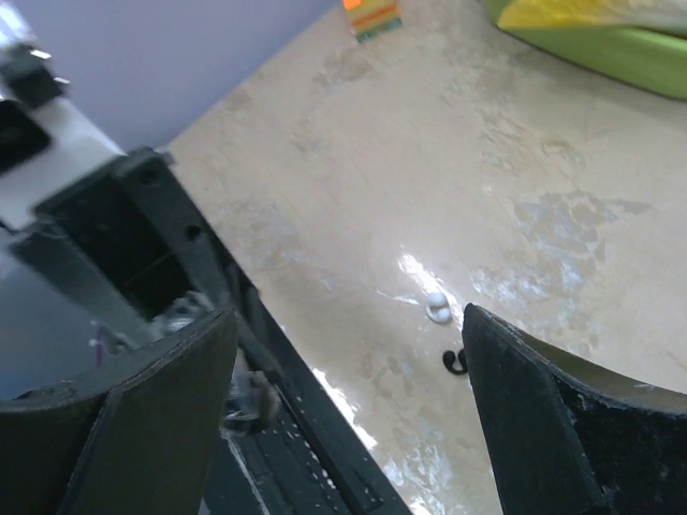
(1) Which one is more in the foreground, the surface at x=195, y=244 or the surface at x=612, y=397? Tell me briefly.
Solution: The surface at x=612, y=397, by the look of it.
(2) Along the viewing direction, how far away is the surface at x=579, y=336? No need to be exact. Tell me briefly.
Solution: 35 cm from the camera.
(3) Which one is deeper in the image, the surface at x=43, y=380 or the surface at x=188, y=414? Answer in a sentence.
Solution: It would be the surface at x=43, y=380.
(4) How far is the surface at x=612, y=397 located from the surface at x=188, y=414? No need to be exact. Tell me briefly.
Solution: Somewhere around 9 cm.
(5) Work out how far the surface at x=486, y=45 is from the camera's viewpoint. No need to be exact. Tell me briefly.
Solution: About 54 cm from the camera.
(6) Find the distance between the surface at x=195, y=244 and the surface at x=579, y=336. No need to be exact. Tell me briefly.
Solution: Approximately 31 cm.
